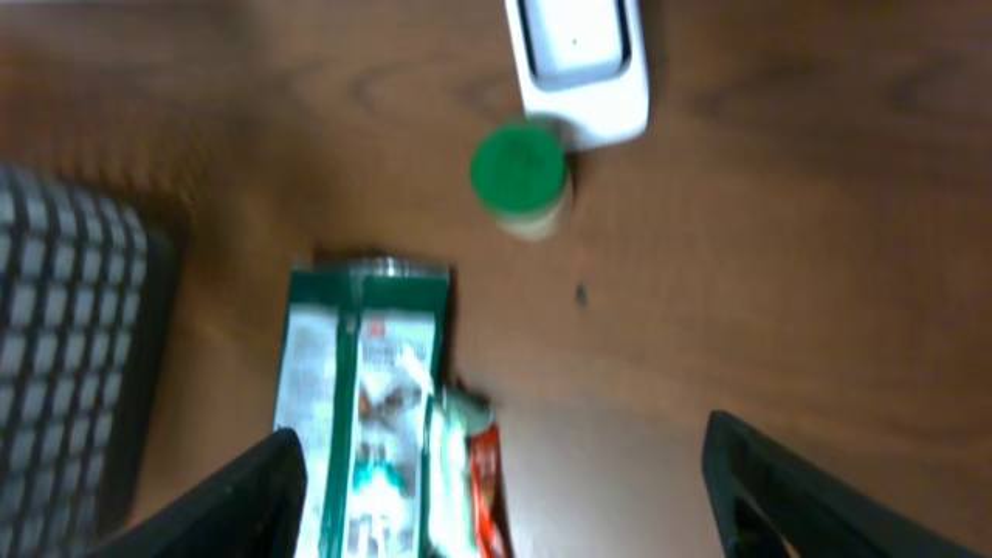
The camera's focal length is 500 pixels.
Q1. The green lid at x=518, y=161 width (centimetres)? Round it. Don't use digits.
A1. Six centimetres

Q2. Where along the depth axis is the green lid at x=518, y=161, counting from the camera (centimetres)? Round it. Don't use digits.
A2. Thirty-four centimetres

